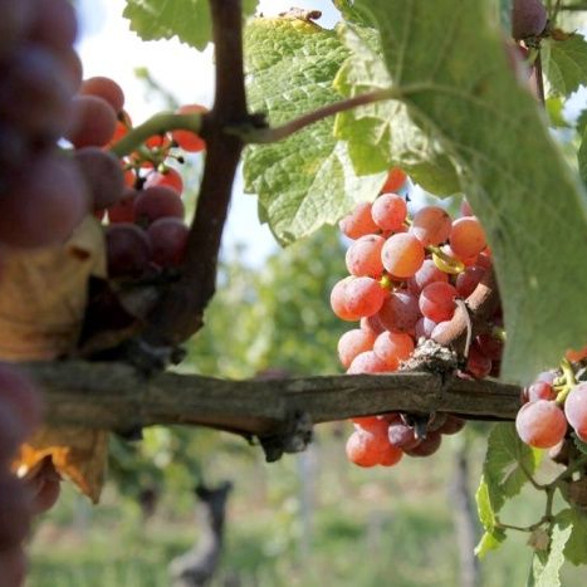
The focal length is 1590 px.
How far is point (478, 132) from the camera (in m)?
0.434
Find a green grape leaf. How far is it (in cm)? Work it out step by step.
Position in the image: (309, 153)
Opposite edges: (284, 18), (312, 231)
Apparent size = √((312 - 284)² + (231 - 18)²) = 215 px
Actual size ≈ 8.0 cm
Distance from the camera = focal length × actual size / apparent size = 1590 × 8.0 / 215 = 59.2 cm
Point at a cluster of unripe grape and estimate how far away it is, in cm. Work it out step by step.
Position in the image: (406, 306)
Opposite edges: (396, 461), (406, 177)
Apparent size = √((406 - 396)² + (461 - 177)²) = 284 px
Actual size ≈ 10.4 cm
Distance from the camera = focal length × actual size / apparent size = 1590 × 10.4 / 284 = 58.2 cm
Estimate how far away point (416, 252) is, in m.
0.569
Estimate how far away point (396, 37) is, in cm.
45.6
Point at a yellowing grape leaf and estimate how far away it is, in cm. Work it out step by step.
Position in the image: (42, 334)
Opposite edges: (32, 252), (87, 495)
Apparent size = √((87 - 32)² + (495 - 252)²) = 249 px
Actual size ≈ 6.5 cm
Distance from the camera = focal length × actual size / apparent size = 1590 × 6.5 / 249 = 41.5 cm
